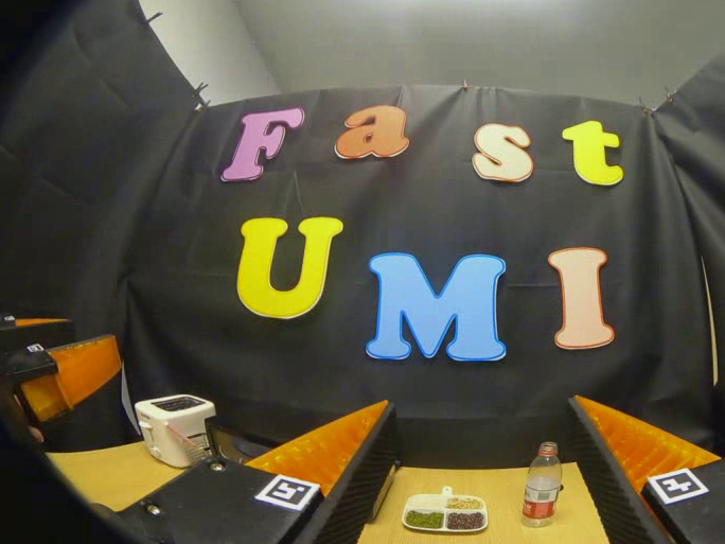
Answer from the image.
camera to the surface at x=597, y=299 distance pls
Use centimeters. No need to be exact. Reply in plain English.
Seen from the camera, the surface at x=597, y=299 lies at a depth of 69 centimeters.
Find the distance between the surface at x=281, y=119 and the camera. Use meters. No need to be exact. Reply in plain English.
The depth of the surface at x=281, y=119 is 1.08 meters.
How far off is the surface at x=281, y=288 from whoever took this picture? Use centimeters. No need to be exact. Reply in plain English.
The depth of the surface at x=281, y=288 is 90 centimeters.
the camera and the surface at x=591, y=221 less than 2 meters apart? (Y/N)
Y
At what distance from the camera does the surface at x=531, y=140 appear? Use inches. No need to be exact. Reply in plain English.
The distance from the camera to the surface at x=531, y=140 is 33 inches.
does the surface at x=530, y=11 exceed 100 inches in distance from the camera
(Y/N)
N
